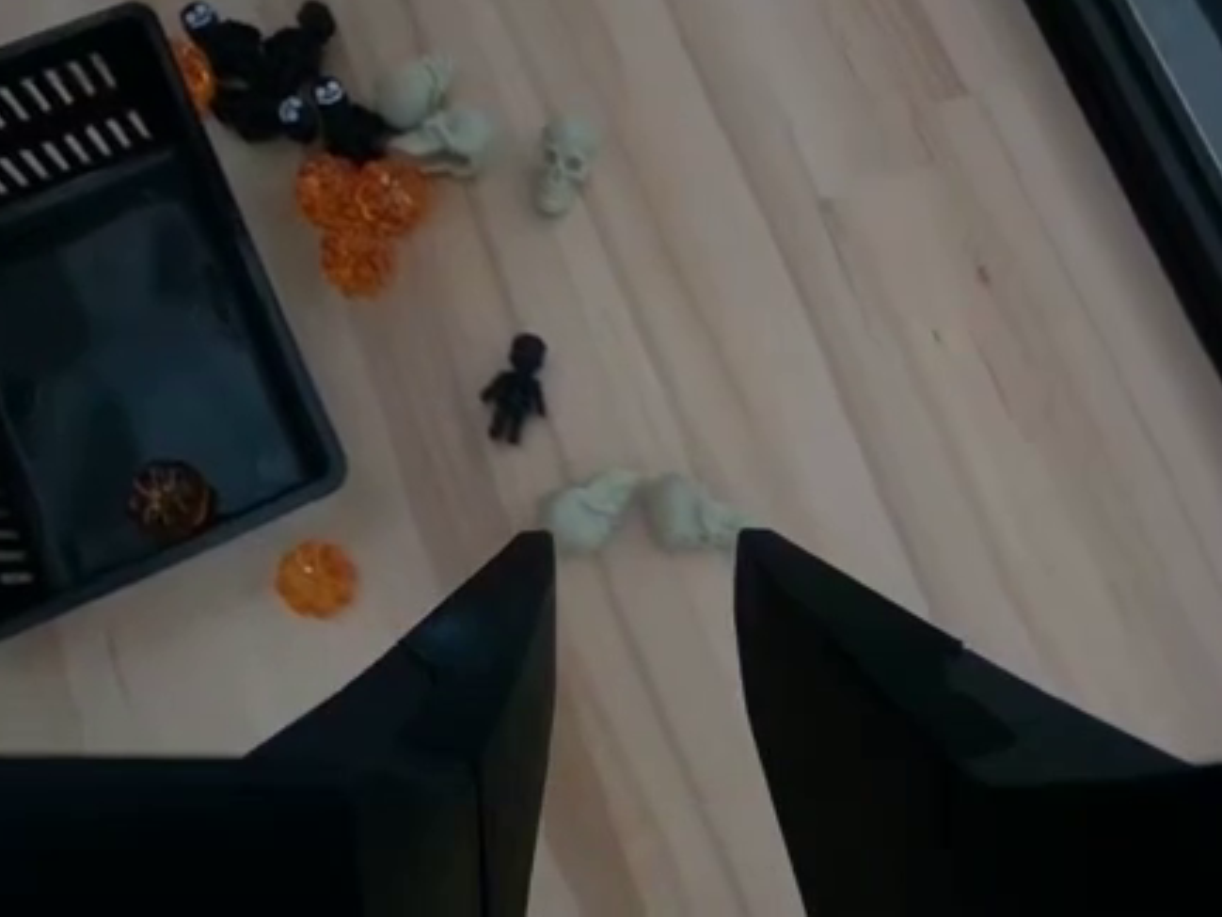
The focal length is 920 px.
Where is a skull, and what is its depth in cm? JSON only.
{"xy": [574, 139], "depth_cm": 30.4}
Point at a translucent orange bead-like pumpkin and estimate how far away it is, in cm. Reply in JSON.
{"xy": [314, 577], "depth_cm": 27.2}
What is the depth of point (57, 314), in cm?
29.4
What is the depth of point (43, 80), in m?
0.267
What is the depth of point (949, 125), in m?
0.335
